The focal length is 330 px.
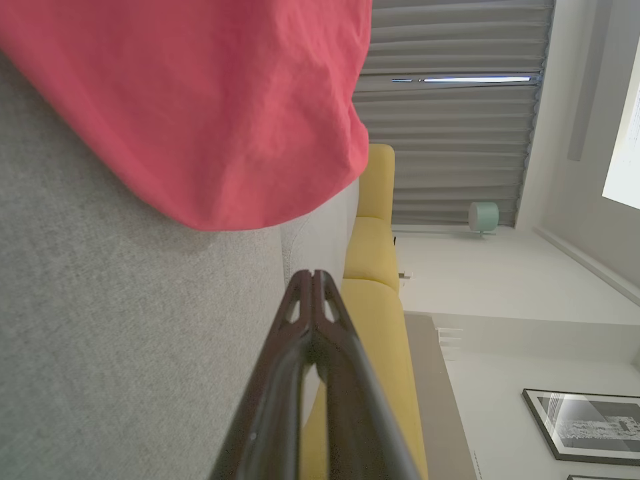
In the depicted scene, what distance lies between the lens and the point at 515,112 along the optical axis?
10.878ft

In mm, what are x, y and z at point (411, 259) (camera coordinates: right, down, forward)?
(795, 173, 2853)

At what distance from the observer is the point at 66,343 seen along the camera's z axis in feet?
0.364

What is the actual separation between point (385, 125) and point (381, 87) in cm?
37.8

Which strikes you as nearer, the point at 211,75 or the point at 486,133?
the point at 211,75

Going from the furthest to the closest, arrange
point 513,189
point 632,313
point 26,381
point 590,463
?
point 513,189
point 632,313
point 590,463
point 26,381

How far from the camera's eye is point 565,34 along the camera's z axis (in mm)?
2981

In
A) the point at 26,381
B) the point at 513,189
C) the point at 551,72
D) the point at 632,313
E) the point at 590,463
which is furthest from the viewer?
the point at 513,189

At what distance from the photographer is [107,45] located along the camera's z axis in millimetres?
97

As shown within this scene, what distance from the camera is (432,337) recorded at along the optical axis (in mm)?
1836

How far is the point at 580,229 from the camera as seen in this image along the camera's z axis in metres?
2.944

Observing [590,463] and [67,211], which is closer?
[67,211]

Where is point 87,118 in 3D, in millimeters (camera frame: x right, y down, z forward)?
(-71, -37, 97)

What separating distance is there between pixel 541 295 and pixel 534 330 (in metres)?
0.356

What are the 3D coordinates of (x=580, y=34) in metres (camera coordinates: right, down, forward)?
(2.360, -1.869, 2.966)

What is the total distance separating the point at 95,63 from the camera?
9.7cm

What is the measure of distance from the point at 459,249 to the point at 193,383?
3.208 metres

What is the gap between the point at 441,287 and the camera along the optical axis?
7.743 feet

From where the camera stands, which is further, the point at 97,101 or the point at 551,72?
the point at 551,72

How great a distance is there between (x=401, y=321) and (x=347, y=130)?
57.00 inches

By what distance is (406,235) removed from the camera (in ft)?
11.307

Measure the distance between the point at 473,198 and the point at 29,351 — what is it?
13.163ft

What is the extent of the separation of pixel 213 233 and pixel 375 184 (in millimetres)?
2718
